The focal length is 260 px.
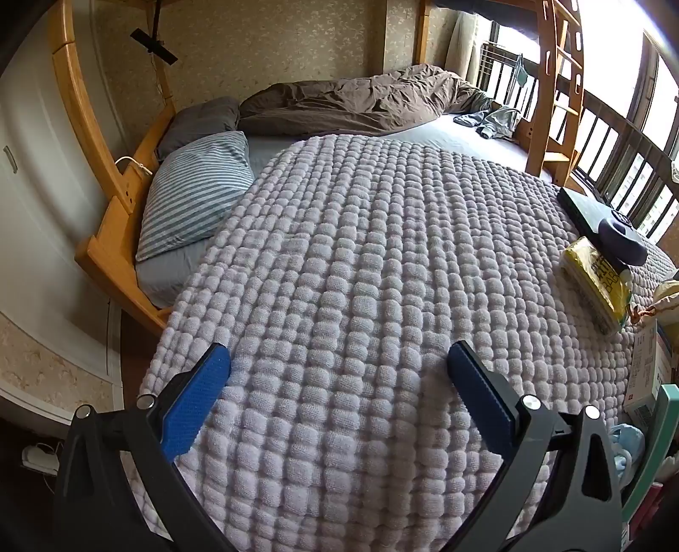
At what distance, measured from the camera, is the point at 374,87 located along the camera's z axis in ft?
4.607

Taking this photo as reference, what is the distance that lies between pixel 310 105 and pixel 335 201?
1.317 meters

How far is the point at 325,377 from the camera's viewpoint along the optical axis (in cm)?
10.4

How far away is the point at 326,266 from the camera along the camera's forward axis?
5.46 inches

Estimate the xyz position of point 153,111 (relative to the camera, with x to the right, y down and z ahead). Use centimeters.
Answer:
(-125.6, -114.3, 118.6)

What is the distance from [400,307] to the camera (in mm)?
123

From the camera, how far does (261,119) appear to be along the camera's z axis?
3.471ft

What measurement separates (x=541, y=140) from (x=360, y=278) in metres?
1.374

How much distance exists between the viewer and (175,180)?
2.244ft

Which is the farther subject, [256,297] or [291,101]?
[291,101]

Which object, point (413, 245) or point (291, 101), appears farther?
point (291, 101)

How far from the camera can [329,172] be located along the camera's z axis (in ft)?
0.641

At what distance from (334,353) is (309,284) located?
38mm

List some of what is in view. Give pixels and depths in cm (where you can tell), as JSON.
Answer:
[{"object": "striped pillow", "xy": [195, 195], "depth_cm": 65.4}, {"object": "yellow tissue pack", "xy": [594, 285]}, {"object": "lilac waffle blanket", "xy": [361, 276], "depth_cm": 13.5}, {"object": "brown duvet", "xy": [361, 102], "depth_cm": 129.9}]

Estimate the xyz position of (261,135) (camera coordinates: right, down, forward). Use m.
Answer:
(-0.355, -0.671, 1.076)

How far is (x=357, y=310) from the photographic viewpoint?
4.83 inches

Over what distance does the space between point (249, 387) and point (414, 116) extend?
1685 mm

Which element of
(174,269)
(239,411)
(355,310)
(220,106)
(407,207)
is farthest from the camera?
(220,106)
